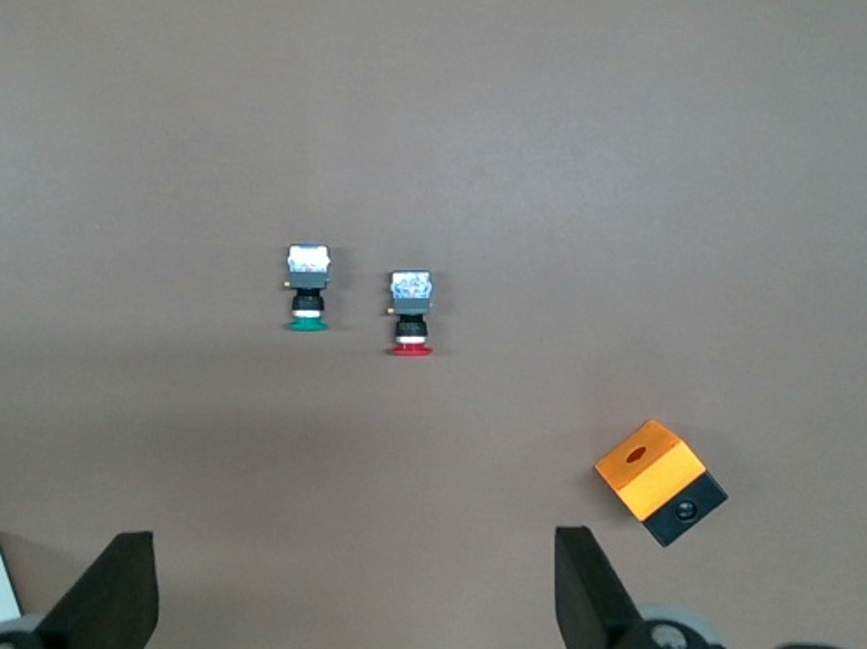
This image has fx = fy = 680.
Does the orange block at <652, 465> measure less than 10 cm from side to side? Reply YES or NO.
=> YES.
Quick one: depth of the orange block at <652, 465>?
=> Around 570 mm.
